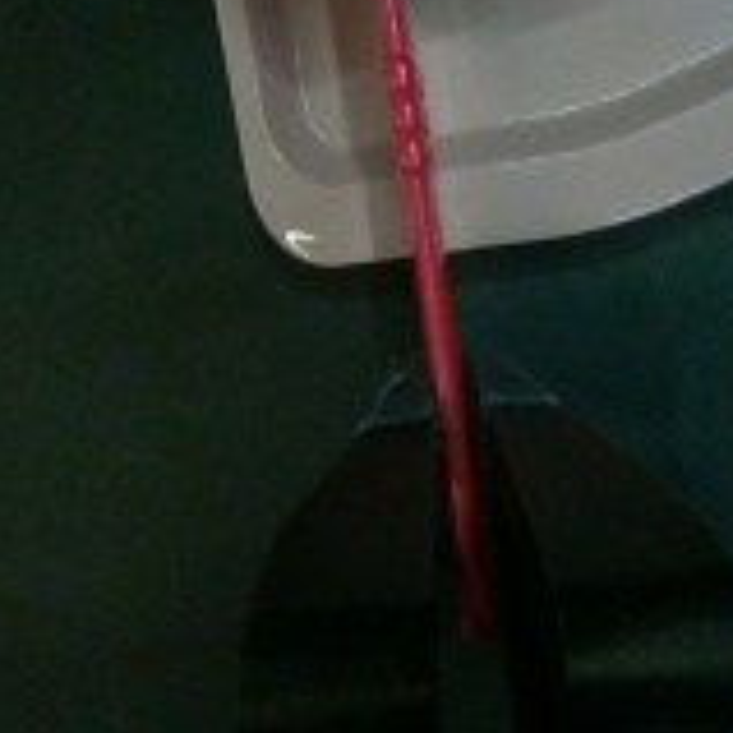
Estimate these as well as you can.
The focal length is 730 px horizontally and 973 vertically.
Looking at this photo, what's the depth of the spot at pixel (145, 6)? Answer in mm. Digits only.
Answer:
142
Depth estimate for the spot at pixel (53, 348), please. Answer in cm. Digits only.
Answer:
15.1
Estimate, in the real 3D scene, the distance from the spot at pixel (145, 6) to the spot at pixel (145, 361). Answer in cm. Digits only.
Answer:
5.2
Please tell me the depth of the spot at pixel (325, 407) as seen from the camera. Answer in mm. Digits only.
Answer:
142
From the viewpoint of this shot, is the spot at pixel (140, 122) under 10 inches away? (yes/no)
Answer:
yes
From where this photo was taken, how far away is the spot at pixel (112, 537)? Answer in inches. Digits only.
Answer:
6.0
